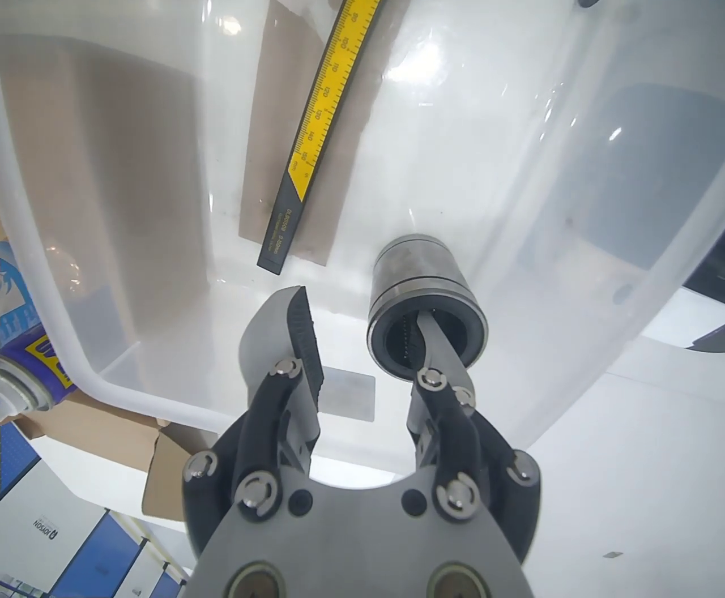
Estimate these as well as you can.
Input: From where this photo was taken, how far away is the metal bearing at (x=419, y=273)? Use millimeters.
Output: 118 mm
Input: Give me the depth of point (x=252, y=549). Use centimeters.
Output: 5 cm
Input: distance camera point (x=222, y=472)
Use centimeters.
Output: 7 cm
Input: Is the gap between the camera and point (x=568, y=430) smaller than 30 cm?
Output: no
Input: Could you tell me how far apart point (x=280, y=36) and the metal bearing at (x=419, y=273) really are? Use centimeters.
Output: 13 cm
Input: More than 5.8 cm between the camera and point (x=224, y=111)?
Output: yes
